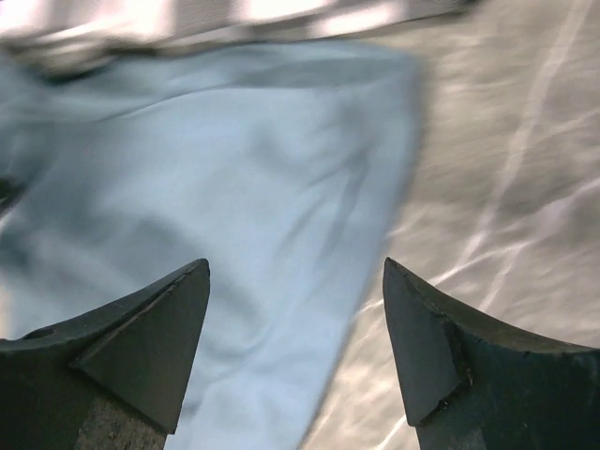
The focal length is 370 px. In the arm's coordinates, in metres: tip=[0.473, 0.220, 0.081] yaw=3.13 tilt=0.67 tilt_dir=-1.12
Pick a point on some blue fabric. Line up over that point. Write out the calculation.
Blue fabric: pixel (261, 159)
Going straight down, the gripper lands at: (339, 224)
Error right in the image: about -0.046 m
Error up in the image: about 0.034 m
Image right, in the arm's axes = (cos(yaw), sin(yaw)) = (cos(3.13), sin(3.13)) = (-1.000, 0.012)
Image up, in the arm's axes = (-sin(yaw), cos(yaw)) = (-0.012, -1.000)
Move = error right * image right + error up * image up = -0.046 * (-1.000, 0.012) + 0.034 * (-0.012, -1.000) = (0.046, -0.035) m
Goal = tip + move = (0.473, 0.220) + (0.046, -0.035) = (0.519, 0.185) m
Distance to move = sqrt(0.046^2 + (-0.035)^2) = 0.058 m
Lined up to begin with (within 0.02 m)? 0.058 >= 0.02, so no
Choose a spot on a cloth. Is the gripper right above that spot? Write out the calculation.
Cloth: pixel (61, 37)
Going straight down, the gripper lands at: (339, 224)
Error right in the image: about -0.132 m
Error up in the image: about 0.098 m
Image right, in the arm's axes = (cos(yaw), sin(yaw)) = (cos(3.13), sin(3.13)) = (-1.000, 0.012)
Image up, in the arm's axes = (-sin(yaw), cos(yaw)) = (-0.012, -1.000)
Move = error right * image right + error up * image up = -0.132 * (-1.000, 0.012) + 0.098 * (-0.012, -1.000) = (0.131, -0.100) m
Goal = tip + move = (0.473, 0.220) + (0.131, -0.100) = (0.604, 0.120) m
Distance to move = sqrt(0.131^2 + (-0.100)^2) = 0.165 m
Lined up (within 0.02 m)? 0.165 >= 0.02, so no
